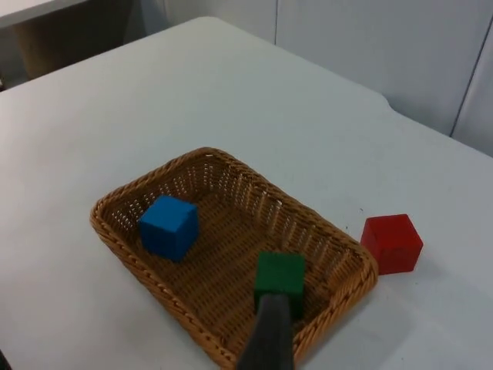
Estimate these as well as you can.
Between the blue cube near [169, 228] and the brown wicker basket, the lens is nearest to the blue cube.
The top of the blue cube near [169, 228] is 62mm above the table.
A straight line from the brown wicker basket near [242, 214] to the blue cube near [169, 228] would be 115mm long.
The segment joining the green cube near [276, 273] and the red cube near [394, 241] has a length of 144mm.
